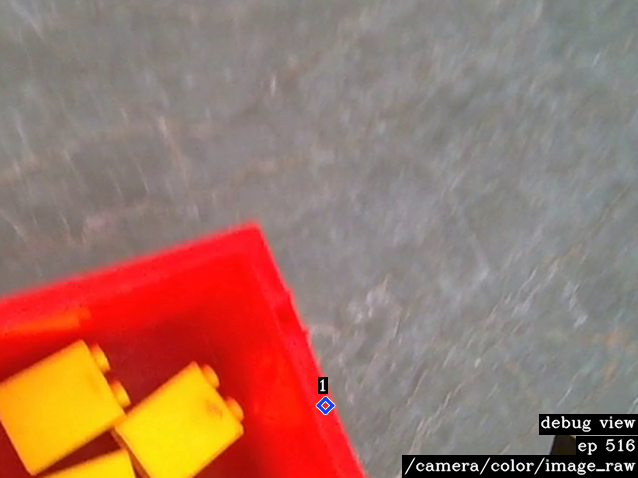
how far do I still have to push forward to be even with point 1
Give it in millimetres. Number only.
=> 93
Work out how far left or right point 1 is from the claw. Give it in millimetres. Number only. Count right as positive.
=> 30
